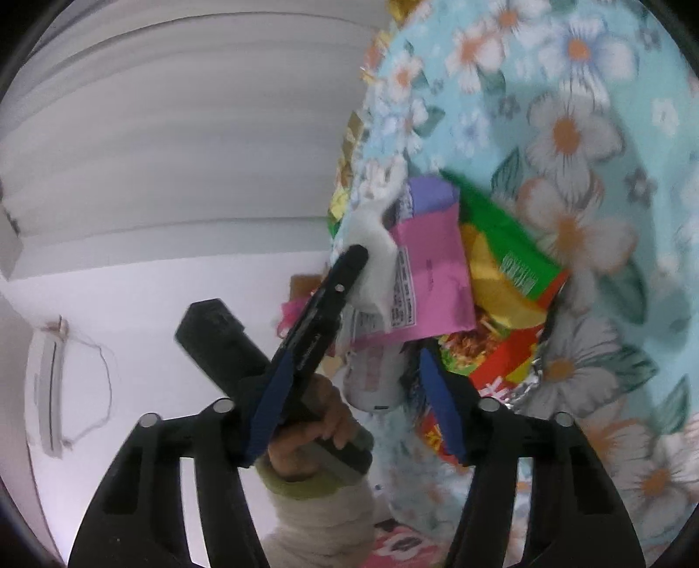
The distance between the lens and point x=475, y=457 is 0.059 m.
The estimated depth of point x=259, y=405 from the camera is 0.079 m.
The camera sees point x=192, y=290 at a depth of 1.080 m.
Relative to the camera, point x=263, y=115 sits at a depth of 0.806 m.
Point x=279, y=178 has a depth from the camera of 1.056 m.
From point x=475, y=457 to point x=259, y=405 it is 0.069 m.
